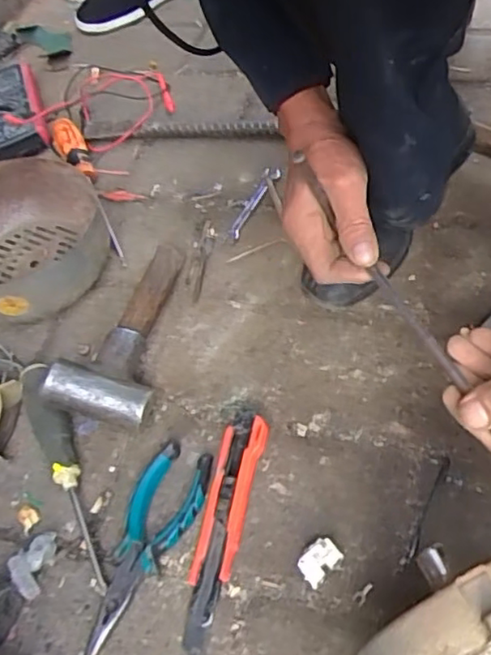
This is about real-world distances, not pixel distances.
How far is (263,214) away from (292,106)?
23.9cm

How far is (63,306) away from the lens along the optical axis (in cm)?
66.2

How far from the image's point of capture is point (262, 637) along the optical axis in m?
0.470

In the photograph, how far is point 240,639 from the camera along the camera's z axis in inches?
18.66

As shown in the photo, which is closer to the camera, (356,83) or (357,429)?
(356,83)

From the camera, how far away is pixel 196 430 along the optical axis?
1.862ft

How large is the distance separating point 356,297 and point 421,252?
100mm

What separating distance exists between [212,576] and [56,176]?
45.2cm

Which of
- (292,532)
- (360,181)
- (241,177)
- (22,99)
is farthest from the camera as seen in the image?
(22,99)

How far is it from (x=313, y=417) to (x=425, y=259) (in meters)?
0.209

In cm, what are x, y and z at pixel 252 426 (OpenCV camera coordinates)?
(0.8, 8.1, 53.5)

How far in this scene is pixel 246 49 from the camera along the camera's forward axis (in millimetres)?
459

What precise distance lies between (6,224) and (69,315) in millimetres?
156

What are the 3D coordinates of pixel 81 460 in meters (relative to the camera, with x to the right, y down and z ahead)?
(-0.140, 0.112, 0.572)

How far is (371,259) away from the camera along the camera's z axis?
1.470 ft

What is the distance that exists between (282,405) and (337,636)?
18.3 centimetres

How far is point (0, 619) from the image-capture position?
0.498 m

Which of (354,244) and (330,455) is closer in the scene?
(354,244)

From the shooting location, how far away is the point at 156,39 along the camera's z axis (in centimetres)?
94.7

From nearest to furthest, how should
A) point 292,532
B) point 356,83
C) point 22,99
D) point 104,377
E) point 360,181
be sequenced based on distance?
point 356,83, point 360,181, point 292,532, point 104,377, point 22,99

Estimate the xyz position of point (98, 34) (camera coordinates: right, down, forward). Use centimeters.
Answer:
(-24.1, -48.3, 98.8)

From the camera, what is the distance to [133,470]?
0.560 m

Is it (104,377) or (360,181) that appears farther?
(104,377)
